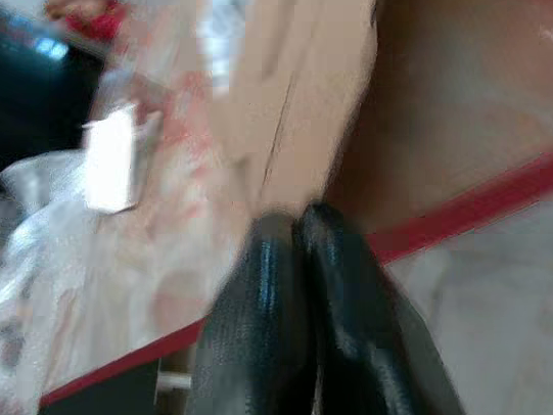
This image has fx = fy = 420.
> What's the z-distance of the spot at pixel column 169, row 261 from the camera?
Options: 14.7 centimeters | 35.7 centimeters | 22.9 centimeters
22.9 centimeters
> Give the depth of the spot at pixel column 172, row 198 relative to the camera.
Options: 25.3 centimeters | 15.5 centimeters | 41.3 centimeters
25.3 centimeters
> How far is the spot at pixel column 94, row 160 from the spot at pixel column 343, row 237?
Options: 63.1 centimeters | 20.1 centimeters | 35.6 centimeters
35.6 centimeters
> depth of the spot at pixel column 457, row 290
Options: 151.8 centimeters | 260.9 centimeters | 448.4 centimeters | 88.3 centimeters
88.3 centimeters
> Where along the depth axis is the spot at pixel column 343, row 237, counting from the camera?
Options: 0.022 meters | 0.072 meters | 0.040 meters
0.072 meters
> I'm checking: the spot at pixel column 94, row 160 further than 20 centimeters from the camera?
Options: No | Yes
Yes
